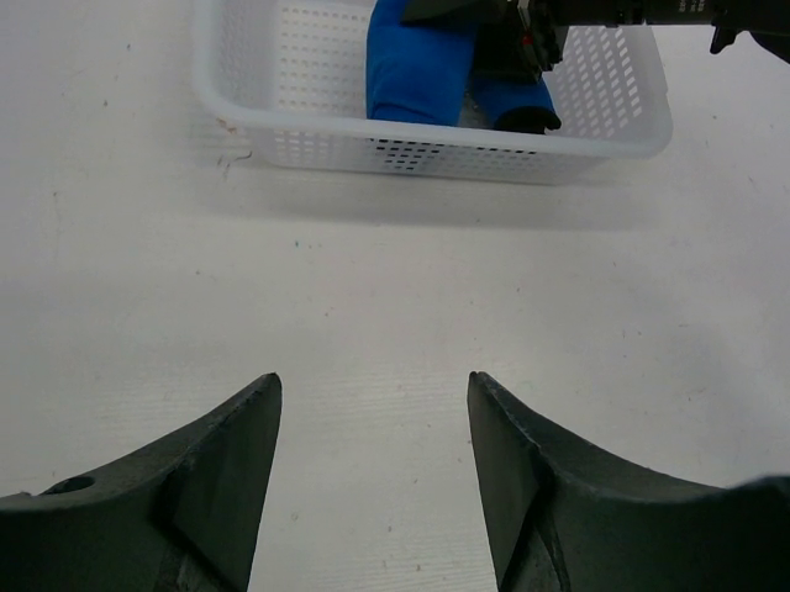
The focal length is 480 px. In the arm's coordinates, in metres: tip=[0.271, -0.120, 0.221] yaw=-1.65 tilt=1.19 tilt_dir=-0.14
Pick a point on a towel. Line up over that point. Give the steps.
Towel: pixel (417, 67)
Where the gripper would land: (333, 435)
Offset right in the picture: about 0.043 m
Offset up in the picture: about 0.245 m
Picture right, in the arm's axes = (cos(yaw), sin(yaw)) = (cos(-1.65), sin(-1.65)) = (-0.079, -0.997)
Picture up, in the arm's axes = (-sin(yaw), cos(yaw)) = (0.997, -0.079)
Move = offset right * picture right + offset up * picture up = 0.043 * (-0.079, -0.997) + 0.245 * (0.997, -0.079) = (0.241, -0.062) m
New position = tip + move = (0.271, -0.120) + (0.241, -0.062) = (0.512, -0.182) m
Distance to move = sqrt(0.241^2 + (-0.062)^2) = 0.249 m
Lined up already (within 0.02 m)? 0.249 >= 0.02, so no
